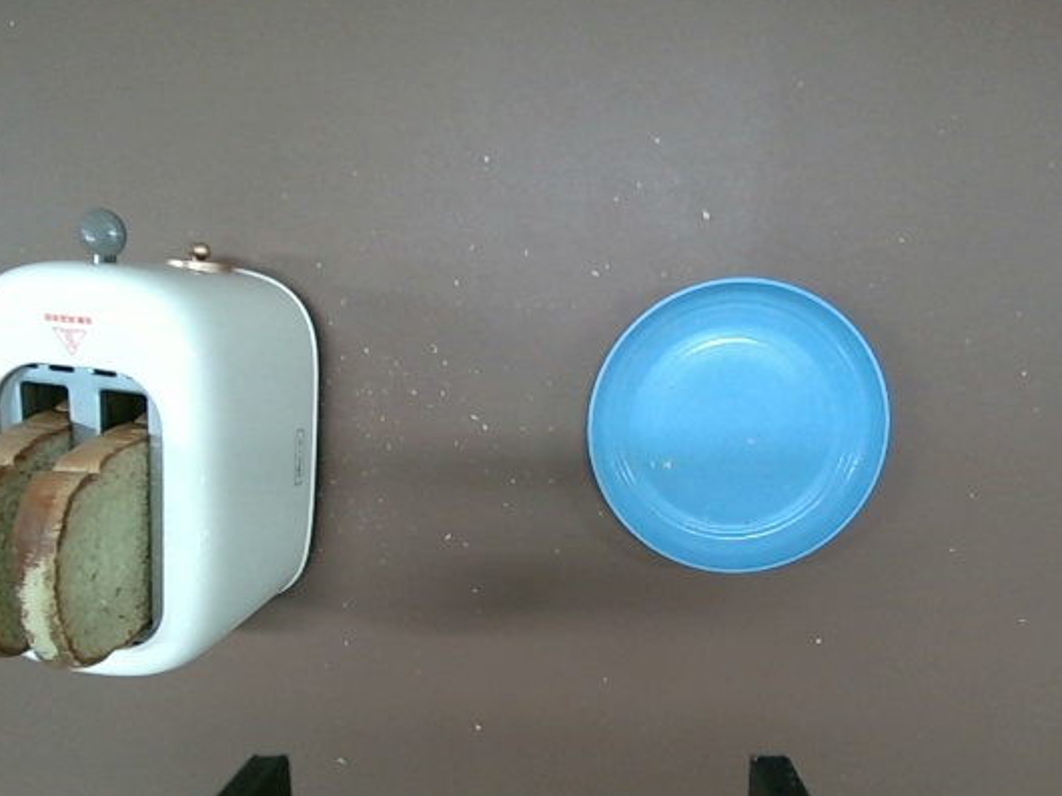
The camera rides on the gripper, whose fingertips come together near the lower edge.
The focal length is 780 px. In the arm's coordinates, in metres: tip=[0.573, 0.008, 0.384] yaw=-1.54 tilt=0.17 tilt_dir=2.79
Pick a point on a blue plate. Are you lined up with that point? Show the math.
Blue plate: pixel (740, 408)
Spot straight below the gripper: (589, 436)
Gap right in the image ≈ 0.103 m
Gap up in the image ≈ 0.015 m
Image right, in the arm's axes = (cos(yaw), sin(yaw)) = (cos(-1.54), sin(-1.54)) = (0.031, -1.000)
Image up, in the arm's axes = (-sin(yaw), cos(yaw)) = (1.000, 0.031)
Move = gap right · image right + gap up · image up = 0.103 · (0.031, -1.000) + 0.015 · (1.000, 0.031) = (0.018, -0.103) m
Target = tip + move = (0.573, 0.008) + (0.018, -0.103) = (0.591, -0.095) m
Length of the move = √(0.018² + (-0.103)²) = 0.105 m
Lined up (within 0.02 m)? 0.105 ≥ 0.02, so no
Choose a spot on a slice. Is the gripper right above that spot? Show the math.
Slice: pixel (81, 534)
Spot straight below the gripper: (589, 436)
Gap right in the image ≈ -0.225 m
Gap up in the image ≈ -0.005 m
Image right, in the arm's axes = (cos(yaw), sin(yaw)) = (cos(-1.54), sin(-1.54)) = (0.031, -1.000)
Image up, in the arm's axes = (-sin(yaw), cos(yaw)) = (1.000, 0.031)
Move = gap right · image right + gap up · image up = -0.225 · (0.031, -1.000) + (-0.005) · (1.000, 0.031) = (-0.012, 0.225) m
Target = tip + move = (0.573, 0.008) + (-0.012, 0.225) = (0.561, 0.233) m
Length of the move = √((-0.012)² + 0.225²) = 0.225 m
Lined up (within 0.02 m)? 0.225 ≥ 0.02, so no
